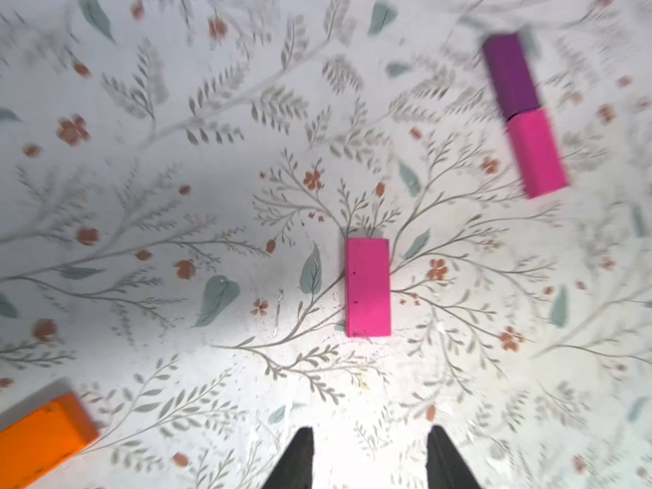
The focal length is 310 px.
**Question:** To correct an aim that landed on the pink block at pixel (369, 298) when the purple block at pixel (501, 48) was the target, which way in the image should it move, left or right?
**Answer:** right

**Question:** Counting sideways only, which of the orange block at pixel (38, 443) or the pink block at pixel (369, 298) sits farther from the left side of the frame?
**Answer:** the pink block

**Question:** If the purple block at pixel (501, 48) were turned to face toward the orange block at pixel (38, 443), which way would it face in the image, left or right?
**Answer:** left

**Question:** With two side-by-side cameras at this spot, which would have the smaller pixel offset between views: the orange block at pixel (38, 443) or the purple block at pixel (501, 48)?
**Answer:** the purple block

